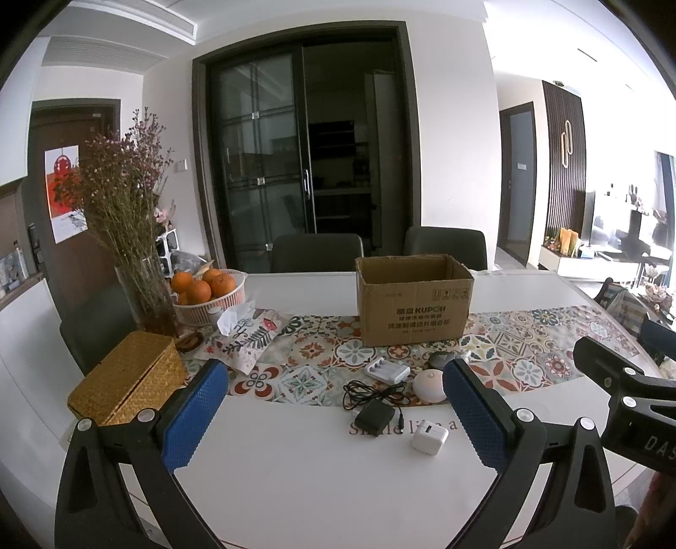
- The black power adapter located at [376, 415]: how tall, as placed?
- 3.0 cm
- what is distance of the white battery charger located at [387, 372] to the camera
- 44.9 cm
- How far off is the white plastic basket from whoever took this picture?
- 62.3 cm
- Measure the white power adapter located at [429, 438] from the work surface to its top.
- 4.6 cm
